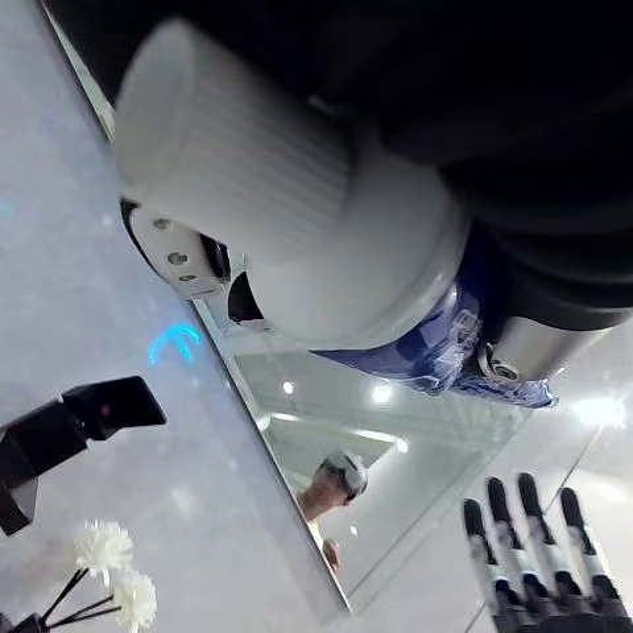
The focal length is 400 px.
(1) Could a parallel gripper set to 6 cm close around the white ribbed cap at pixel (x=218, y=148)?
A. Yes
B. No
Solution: A. Yes
